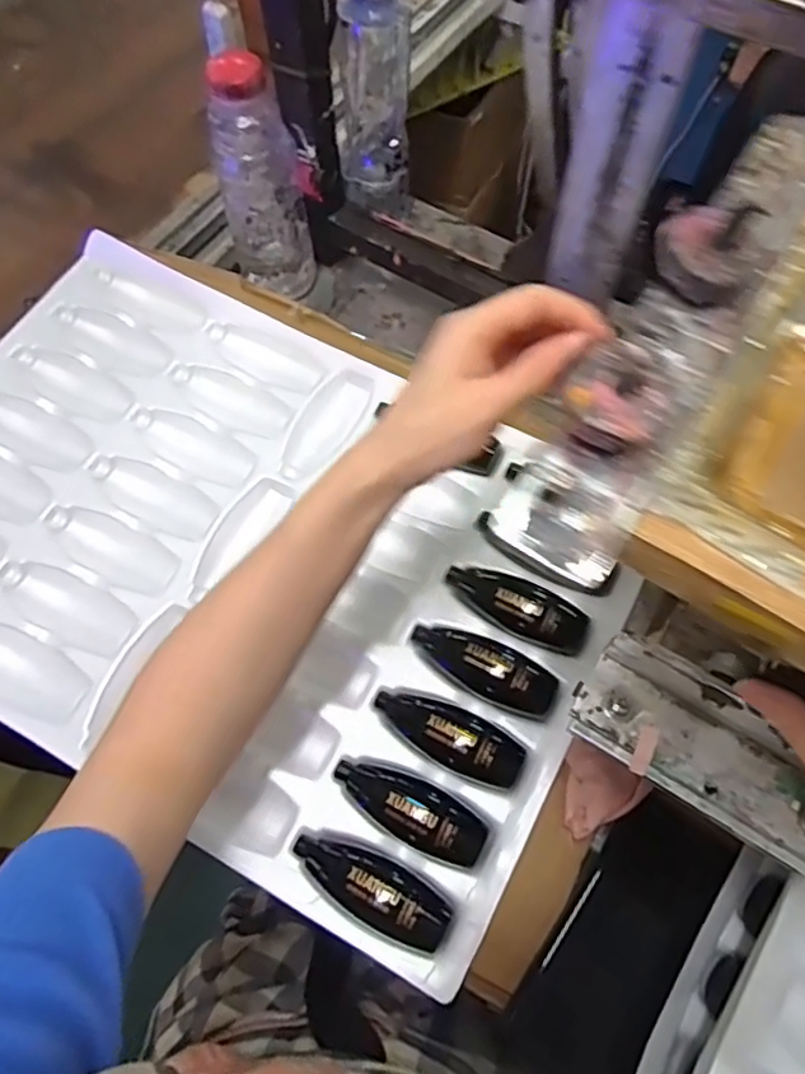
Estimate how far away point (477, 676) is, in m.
0.48
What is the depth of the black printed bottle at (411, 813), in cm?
43.4
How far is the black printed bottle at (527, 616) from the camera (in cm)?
49.2
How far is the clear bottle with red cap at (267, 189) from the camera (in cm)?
56.8
